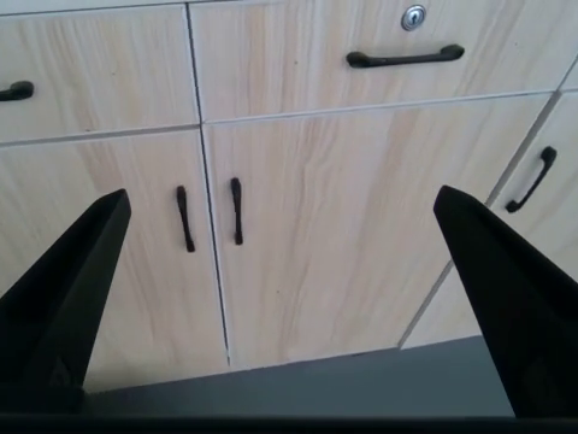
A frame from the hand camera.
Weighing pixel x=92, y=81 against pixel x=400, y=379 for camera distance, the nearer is pixel x=92, y=81.
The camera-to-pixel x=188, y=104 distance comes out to forty-two centimetres.
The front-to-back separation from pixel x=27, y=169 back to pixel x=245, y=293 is thirty-three centimetres.
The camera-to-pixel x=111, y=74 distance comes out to thirty-eight centimetres.
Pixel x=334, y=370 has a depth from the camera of one hundred seven centimetres.
